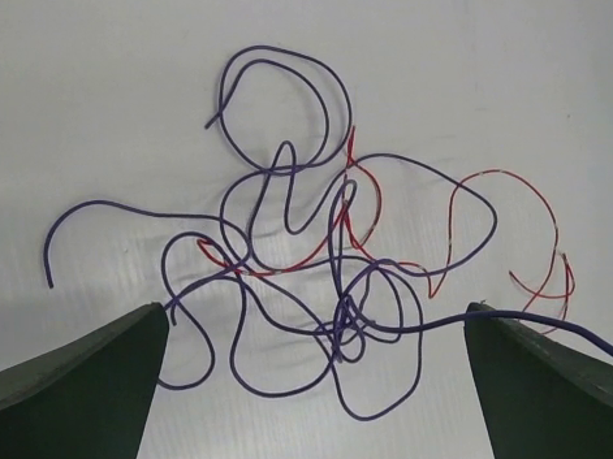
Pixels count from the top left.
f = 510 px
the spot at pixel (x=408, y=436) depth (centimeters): 29.3
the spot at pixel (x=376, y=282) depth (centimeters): 29.5
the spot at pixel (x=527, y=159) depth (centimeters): 35.4
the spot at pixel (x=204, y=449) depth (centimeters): 24.7
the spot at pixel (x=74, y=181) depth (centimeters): 23.6
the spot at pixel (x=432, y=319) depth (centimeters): 30.8
